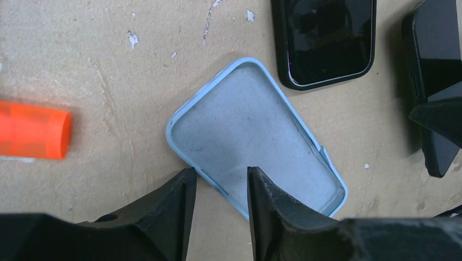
1. Side of the orange-tipped marker with respect to the end effector: left or right? Reply in plain English.
Aligning the TCP with the orange-tipped marker requires a shift to the left.
2. Report the distance the black phone case at pixel (281, 62) lies ahead of the fingertips along the gripper's heading. Reply in plain English.
To be level with the black phone case at pixel (281, 62), the gripper must still advance 2.1 inches.
3. Lateral shift needed to align the end effector with the black phone case at pixel (281, 62)? Reply in plain English.
Centering the tool tip on the black phone case at pixel (281, 62) calls for a sideways translation of 1.5 inches right.
